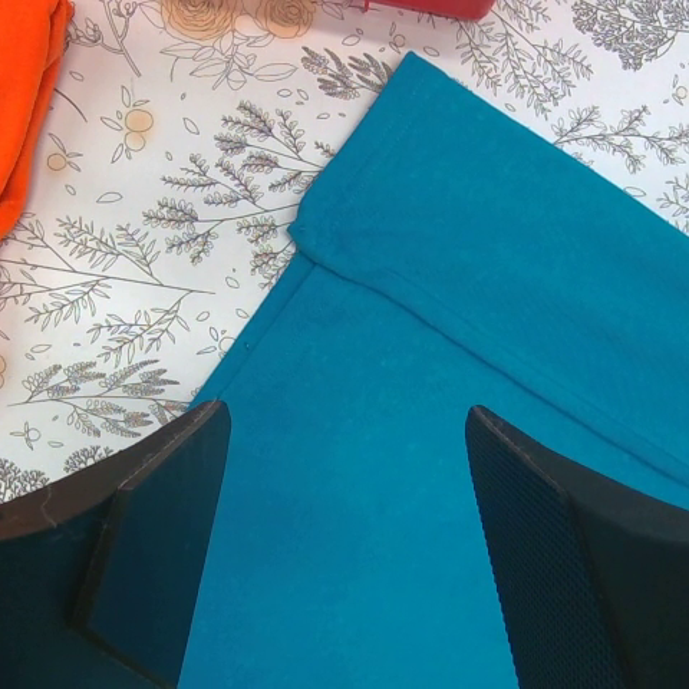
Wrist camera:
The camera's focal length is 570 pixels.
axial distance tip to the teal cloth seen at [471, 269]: 12.0 centimetres
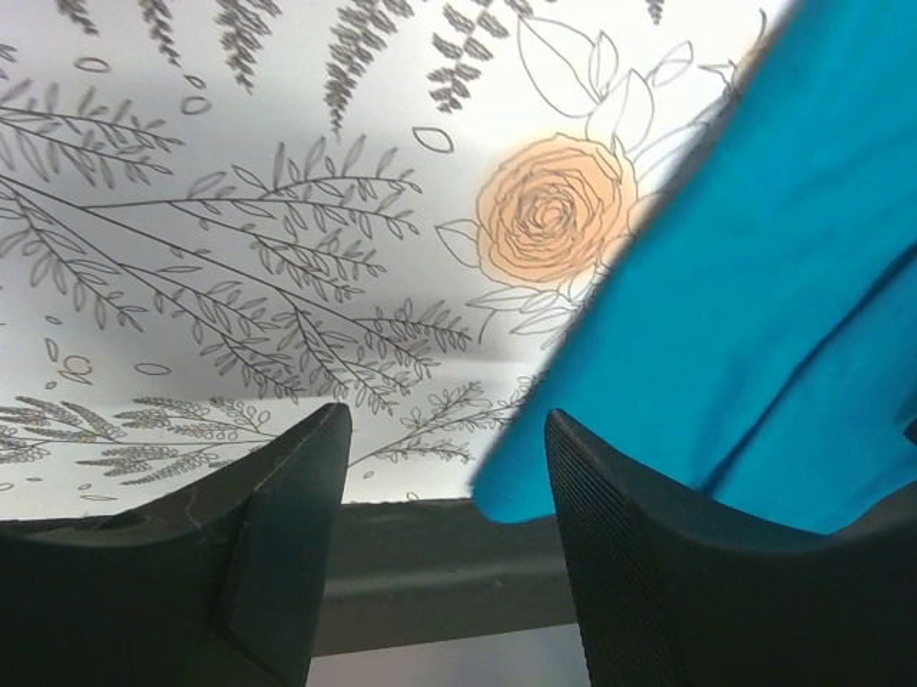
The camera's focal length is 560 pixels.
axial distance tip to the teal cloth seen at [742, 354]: 3.5 centimetres
